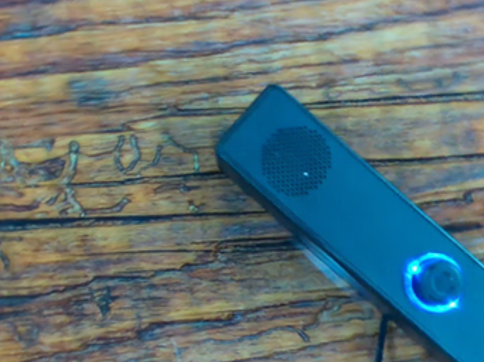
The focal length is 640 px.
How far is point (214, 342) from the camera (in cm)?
44.7
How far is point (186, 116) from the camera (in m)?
0.448
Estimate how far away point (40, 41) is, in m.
0.446
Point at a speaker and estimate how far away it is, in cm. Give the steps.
Position in the image: (379, 246)
Edges: (358, 287), (423, 213)
Apparent span = √((423 - 358)² + (287 - 213)²) = 98 px
Real span ≈ 6.1 cm
Distance = focal length × real span / apparent span = 640 × 6.1 / 98 = 39.8 cm
